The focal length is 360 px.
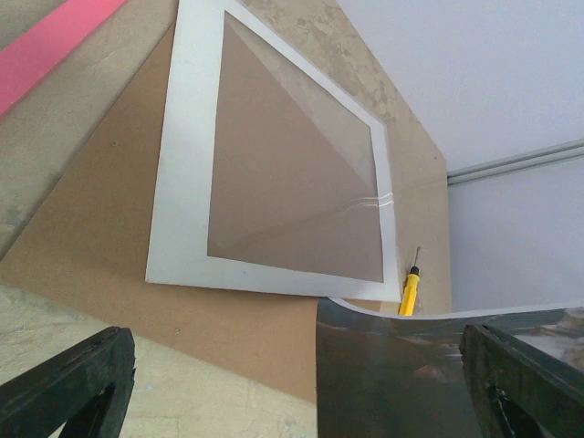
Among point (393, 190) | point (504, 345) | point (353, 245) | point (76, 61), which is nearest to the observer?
point (504, 345)

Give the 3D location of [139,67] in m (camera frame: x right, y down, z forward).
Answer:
(-0.122, -0.121, 0.279)

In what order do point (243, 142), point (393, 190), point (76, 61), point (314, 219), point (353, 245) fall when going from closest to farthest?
1. point (76, 61)
2. point (243, 142)
3. point (314, 219)
4. point (353, 245)
5. point (393, 190)

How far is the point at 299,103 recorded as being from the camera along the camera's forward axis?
43.8 cm

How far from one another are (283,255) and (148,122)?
6.86 inches

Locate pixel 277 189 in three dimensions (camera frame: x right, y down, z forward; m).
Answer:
(-0.016, -0.032, 0.375)

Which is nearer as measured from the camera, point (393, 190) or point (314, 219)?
point (314, 219)

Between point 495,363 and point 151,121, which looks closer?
point 495,363

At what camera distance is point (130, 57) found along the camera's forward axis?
27.4cm

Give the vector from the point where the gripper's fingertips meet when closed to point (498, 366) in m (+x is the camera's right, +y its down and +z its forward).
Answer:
(0.044, -0.002, -0.018)

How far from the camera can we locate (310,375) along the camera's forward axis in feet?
1.187

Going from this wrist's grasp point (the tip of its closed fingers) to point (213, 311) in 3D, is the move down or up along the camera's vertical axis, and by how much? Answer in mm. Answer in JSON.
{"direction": "down", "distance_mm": 40}

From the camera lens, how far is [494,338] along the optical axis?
0.080 meters

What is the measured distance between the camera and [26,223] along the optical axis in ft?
0.673

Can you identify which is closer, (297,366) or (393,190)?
(297,366)

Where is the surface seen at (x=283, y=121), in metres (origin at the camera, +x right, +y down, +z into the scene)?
(-0.011, -0.111, 0.403)

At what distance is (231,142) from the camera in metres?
0.336

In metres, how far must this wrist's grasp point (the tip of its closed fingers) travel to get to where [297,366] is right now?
0.276

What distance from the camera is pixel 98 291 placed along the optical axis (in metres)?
0.226

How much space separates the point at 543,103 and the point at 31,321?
0.846m

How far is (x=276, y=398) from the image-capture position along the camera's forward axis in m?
0.326

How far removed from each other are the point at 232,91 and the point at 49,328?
25.2cm

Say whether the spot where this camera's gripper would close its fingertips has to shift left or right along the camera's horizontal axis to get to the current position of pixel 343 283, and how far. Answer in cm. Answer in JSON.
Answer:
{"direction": "right", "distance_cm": 6.0}

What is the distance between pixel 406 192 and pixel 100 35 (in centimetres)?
52.6

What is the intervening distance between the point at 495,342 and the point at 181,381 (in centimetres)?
23.9

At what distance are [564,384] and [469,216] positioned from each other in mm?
888

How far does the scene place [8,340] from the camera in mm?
190
